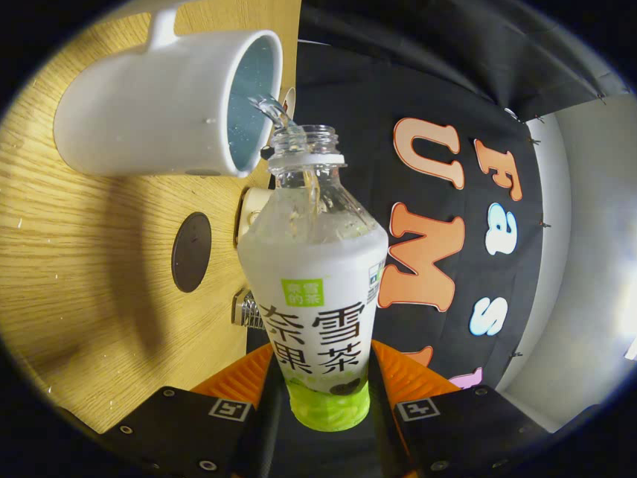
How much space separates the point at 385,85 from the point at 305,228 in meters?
0.990

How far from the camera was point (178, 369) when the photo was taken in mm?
184

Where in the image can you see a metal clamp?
(246, 310)

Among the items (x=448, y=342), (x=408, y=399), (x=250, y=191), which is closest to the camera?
(x=408, y=399)

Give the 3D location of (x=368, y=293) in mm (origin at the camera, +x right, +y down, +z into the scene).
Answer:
(19, 23, 88)

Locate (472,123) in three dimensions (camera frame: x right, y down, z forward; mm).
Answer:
(685, -599, 811)

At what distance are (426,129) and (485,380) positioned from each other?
1326mm

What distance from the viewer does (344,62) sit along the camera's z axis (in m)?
0.731

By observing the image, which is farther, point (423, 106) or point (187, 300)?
point (423, 106)

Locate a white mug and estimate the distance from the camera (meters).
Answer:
(164, 112), 0.040 meters

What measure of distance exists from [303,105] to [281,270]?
82.1cm

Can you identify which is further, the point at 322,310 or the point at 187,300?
the point at 187,300

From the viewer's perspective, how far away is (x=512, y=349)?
0.812 meters

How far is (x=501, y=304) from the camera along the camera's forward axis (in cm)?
77.2

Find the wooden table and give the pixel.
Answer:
[68, 260]

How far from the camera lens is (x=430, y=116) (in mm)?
768

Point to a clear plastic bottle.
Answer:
(318, 283)

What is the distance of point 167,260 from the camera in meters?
0.166

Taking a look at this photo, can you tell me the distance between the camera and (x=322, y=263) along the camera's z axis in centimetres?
7.5

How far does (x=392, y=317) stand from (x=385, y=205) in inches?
15.32

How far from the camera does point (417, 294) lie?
0.692 metres

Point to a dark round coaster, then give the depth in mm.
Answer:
(191, 252), 208 mm
